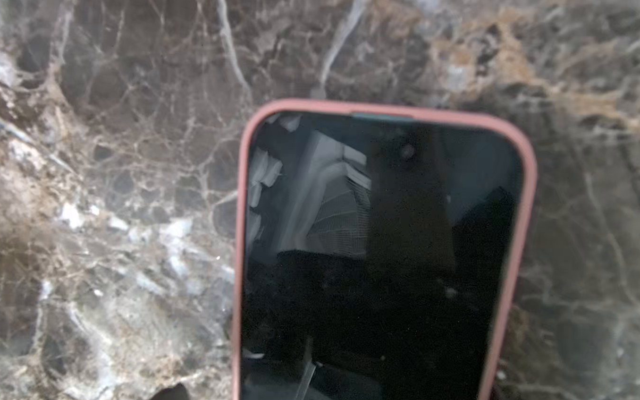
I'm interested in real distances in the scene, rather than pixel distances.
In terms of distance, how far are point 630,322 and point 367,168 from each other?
0.080 meters

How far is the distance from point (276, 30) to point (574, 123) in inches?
3.18

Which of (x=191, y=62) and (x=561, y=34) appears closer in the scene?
(x=561, y=34)

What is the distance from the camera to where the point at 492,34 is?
80 mm

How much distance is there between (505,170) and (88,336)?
0.153 m

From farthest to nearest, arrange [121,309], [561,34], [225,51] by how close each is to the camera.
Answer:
[121,309]
[225,51]
[561,34]

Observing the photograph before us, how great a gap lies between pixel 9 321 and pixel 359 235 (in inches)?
5.88

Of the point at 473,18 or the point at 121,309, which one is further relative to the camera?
the point at 121,309

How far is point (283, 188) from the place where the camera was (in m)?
0.092

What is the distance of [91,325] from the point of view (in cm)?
12.2

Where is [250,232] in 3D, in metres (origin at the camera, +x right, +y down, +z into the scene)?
(-0.021, 0.009, 0.096)

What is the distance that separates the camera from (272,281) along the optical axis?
0.314ft

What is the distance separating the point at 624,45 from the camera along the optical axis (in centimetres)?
7.3

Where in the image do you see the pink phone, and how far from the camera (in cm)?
(379,289), 8.8 cm

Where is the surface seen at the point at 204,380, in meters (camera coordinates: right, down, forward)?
(-0.042, 0.061, 0.112)

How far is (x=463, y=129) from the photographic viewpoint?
0.259 ft

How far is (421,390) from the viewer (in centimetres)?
8.7

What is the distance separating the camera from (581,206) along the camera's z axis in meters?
0.079
